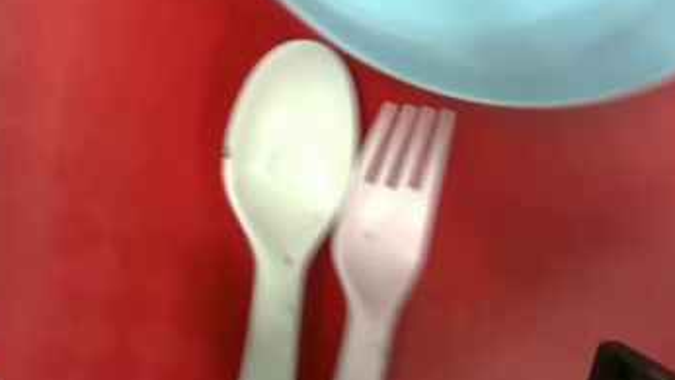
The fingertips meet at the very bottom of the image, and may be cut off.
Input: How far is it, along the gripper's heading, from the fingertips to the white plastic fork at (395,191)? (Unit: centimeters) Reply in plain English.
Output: In the gripper's forward direction, the gap from the tips to the white plastic fork at (395,191) measures 7.5cm.
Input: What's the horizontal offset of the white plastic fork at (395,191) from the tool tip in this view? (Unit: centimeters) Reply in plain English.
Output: The off-center distance of the white plastic fork at (395,191) from the gripper centerline is 2.9cm to the right.
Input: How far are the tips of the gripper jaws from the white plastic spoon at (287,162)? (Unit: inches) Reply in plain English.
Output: Measured at the fingertips, my distance to the white plastic spoon at (287,162) is 2.8in.
